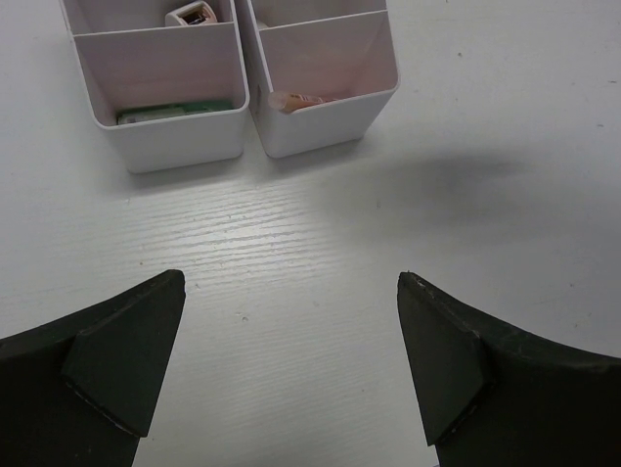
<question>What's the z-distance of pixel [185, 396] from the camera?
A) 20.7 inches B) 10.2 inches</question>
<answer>B) 10.2 inches</answer>
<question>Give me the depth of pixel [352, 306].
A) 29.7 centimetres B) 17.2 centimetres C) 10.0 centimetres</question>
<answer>A) 29.7 centimetres</answer>
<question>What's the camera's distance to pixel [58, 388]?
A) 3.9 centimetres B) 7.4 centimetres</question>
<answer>B) 7.4 centimetres</answer>
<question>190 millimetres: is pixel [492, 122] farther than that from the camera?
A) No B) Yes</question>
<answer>B) Yes</answer>
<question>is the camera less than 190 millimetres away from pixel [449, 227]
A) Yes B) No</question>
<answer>B) No</answer>
